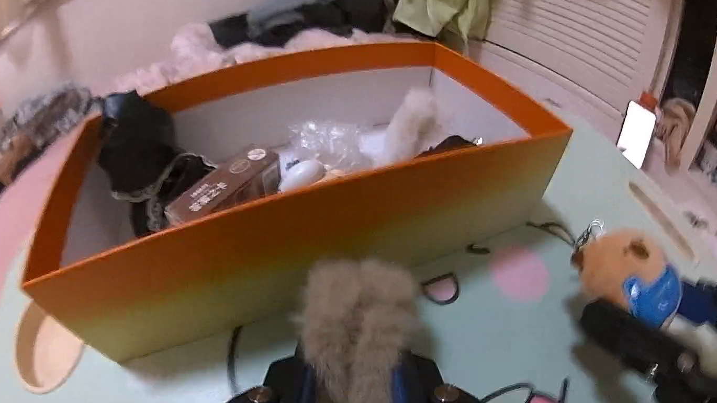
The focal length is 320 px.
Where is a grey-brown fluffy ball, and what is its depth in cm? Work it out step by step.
Position in the image: (360, 311)
Opposite edges: (326, 398), (380, 259)
Size in the image = sqrt((380 - 326)**2 + (398 - 259)**2) = 149 px
Real size ~ 4.9 cm
Distance = focal length * real size / size in the image = 320 * 4.9 / 149 = 10.5 cm
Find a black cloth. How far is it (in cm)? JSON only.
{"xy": [138, 155], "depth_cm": 12.6}
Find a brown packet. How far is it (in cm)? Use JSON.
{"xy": [226, 192], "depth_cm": 12.6}
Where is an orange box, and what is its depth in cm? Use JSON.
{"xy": [300, 248], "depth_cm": 10.7}
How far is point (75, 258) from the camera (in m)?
0.10
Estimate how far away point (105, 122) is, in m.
0.12
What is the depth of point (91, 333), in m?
0.10
